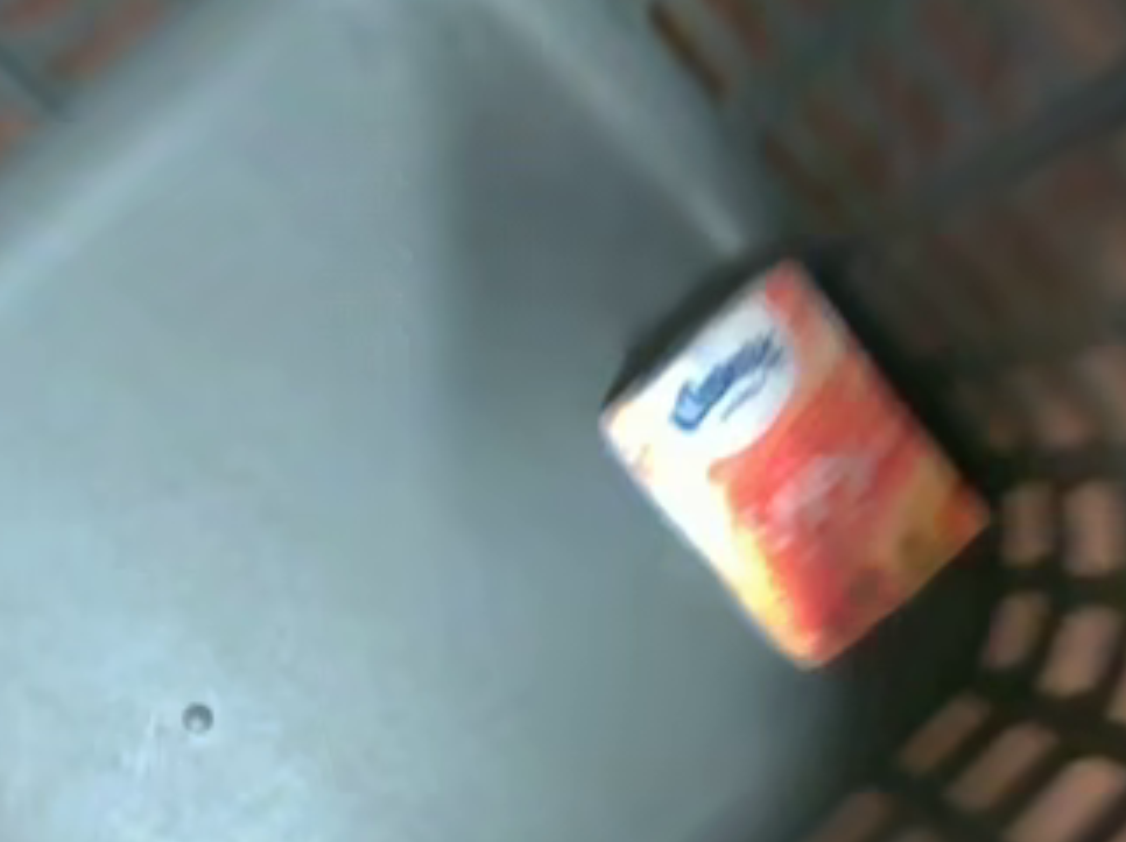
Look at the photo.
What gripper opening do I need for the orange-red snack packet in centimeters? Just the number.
7.4
